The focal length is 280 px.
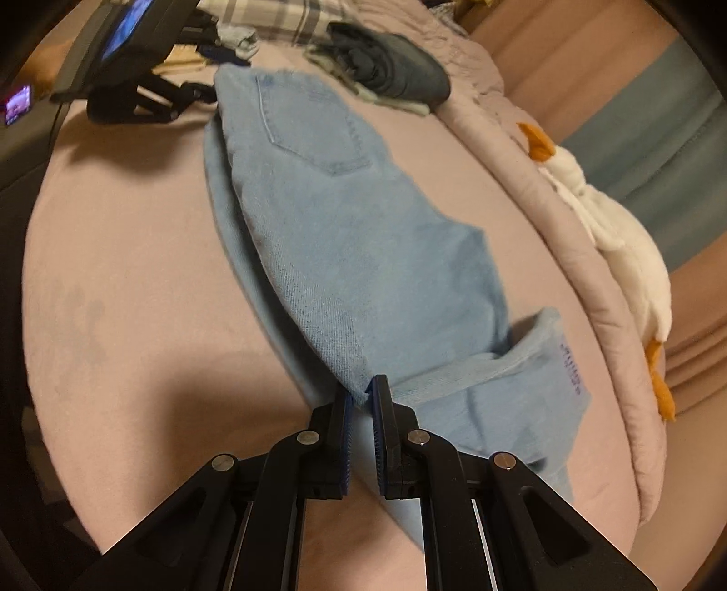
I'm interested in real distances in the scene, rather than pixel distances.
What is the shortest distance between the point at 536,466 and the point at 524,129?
2.422ft

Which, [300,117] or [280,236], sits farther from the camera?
[300,117]

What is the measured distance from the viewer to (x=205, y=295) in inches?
5.14

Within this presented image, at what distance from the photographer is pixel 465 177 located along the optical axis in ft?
1.27

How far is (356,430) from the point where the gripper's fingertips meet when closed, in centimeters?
2.3

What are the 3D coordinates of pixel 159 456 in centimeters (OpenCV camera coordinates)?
(-9.0, 6.4, 8.6)

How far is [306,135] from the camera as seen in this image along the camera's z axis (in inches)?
7.77

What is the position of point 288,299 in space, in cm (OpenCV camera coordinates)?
(-3.4, -0.5, 12.5)

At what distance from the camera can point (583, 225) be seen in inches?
17.96

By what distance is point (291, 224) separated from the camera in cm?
15.5

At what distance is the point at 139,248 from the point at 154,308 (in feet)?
0.13

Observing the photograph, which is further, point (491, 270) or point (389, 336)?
point (491, 270)

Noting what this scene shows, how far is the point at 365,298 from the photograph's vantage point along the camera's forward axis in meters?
0.17

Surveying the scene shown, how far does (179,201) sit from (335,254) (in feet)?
0.36

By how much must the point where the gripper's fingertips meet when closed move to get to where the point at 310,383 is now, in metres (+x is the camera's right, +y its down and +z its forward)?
(-0.028, 0.000, 0.007)

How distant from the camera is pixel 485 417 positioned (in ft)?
0.55

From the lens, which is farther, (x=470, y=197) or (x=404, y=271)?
(x=470, y=197)

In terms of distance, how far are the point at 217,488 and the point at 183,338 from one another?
8.9 centimetres

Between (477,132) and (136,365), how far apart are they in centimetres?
61.0

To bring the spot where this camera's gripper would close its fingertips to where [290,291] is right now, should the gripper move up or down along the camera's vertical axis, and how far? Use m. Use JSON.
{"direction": "up", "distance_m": 0.045}

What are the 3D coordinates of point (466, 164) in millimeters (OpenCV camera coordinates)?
(179, -254, 422)

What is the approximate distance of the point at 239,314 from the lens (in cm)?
13.6

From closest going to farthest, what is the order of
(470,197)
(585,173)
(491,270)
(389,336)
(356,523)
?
(356,523)
(389,336)
(491,270)
(470,197)
(585,173)

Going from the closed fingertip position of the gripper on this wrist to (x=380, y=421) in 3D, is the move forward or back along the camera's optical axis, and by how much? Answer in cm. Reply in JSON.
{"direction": "back", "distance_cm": 4.5}

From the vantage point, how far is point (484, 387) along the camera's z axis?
0.580 ft

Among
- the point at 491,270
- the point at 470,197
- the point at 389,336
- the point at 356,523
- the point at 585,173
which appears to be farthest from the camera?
the point at 585,173

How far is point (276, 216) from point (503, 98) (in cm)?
124.6
